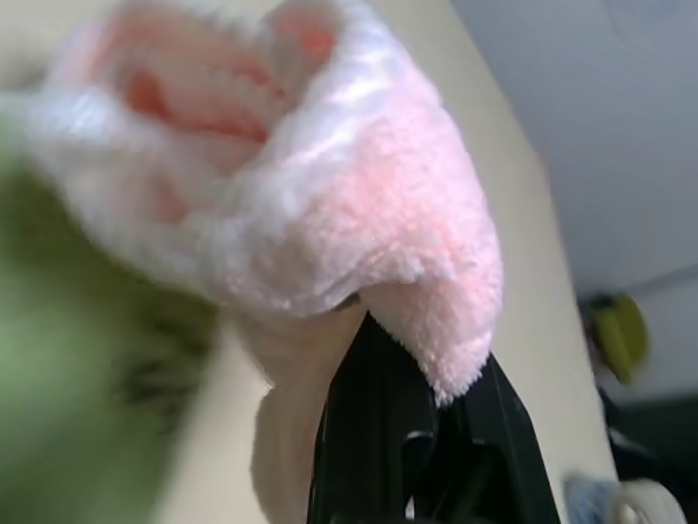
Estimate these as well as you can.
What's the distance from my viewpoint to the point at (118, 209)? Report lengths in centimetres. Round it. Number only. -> 12
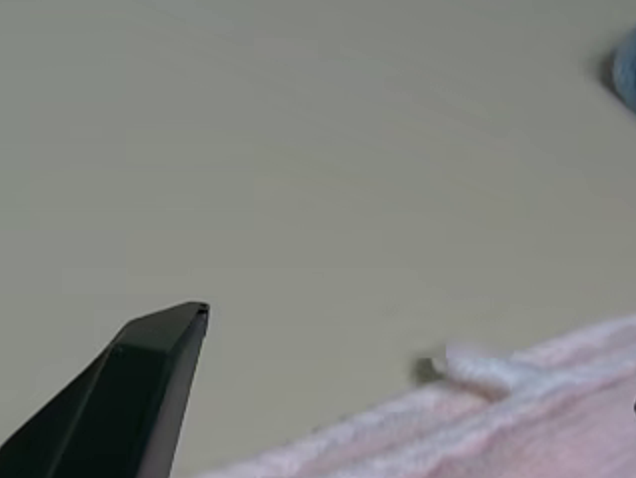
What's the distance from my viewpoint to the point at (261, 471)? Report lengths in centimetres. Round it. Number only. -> 21
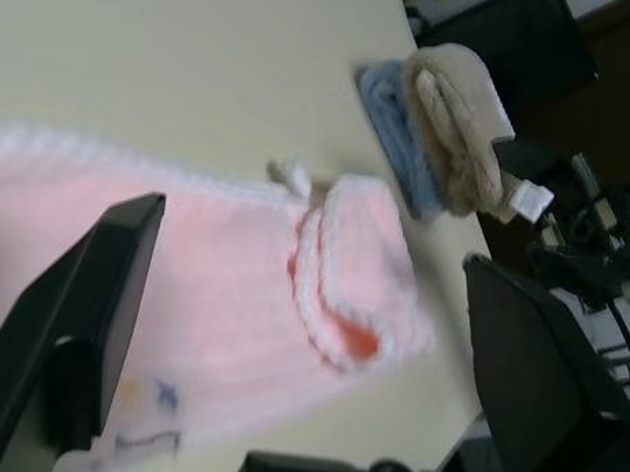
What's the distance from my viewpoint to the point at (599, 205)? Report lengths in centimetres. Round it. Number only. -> 35
